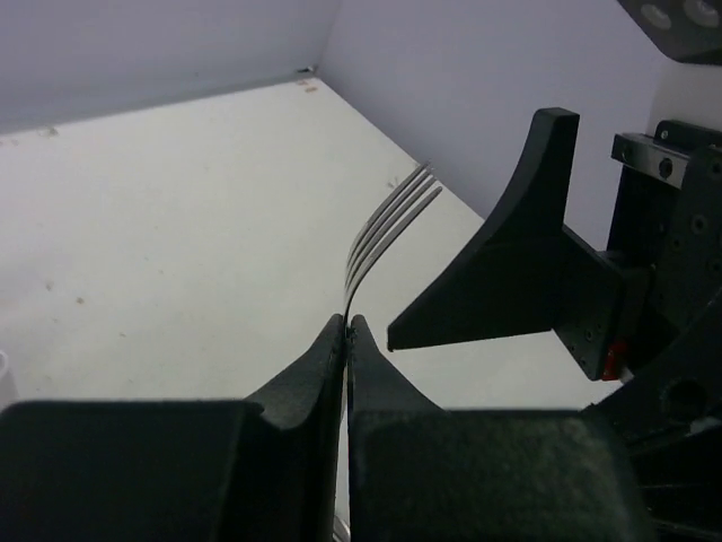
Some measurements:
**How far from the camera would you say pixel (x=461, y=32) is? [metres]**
Approximately 0.650 metres

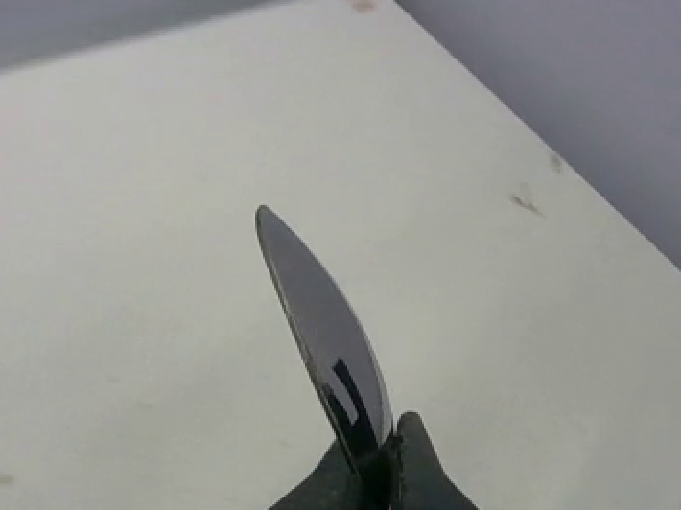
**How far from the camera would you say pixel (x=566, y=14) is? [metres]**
Approximately 0.683 metres

